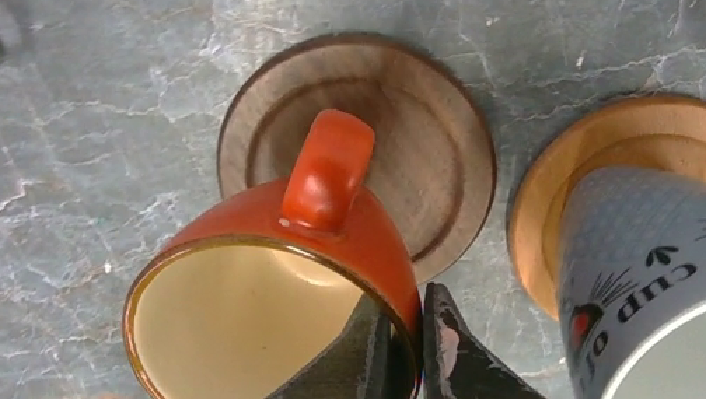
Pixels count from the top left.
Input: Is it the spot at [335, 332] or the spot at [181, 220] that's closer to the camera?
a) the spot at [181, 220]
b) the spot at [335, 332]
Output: b
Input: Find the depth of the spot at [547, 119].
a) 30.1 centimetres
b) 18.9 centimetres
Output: b
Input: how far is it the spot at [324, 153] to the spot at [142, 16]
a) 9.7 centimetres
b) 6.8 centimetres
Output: a
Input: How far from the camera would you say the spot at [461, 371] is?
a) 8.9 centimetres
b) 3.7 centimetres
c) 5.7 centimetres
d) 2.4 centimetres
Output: a
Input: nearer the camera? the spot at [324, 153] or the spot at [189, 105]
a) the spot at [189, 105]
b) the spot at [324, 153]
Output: b
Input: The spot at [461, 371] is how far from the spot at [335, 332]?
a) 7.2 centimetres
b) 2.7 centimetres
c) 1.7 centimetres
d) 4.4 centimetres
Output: a
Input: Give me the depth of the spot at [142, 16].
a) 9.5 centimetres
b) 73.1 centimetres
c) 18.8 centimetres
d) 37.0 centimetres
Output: c
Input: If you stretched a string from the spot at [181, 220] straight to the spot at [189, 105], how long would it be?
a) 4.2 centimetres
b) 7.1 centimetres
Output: a
